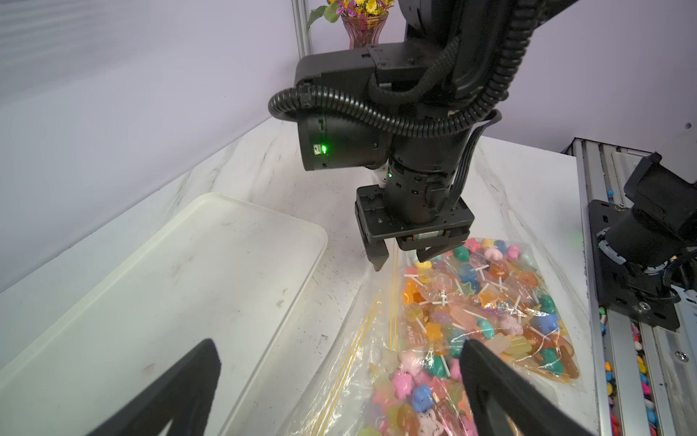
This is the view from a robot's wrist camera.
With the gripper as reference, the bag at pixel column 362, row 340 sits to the right.
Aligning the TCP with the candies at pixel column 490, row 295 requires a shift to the right.
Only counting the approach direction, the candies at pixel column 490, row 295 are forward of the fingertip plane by 18 cm.
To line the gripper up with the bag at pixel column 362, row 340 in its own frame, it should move 2 cm right and 16 cm down.
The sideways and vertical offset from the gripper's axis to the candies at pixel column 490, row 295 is 19 cm right and 14 cm down.
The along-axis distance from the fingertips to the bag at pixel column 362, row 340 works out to 13 cm.
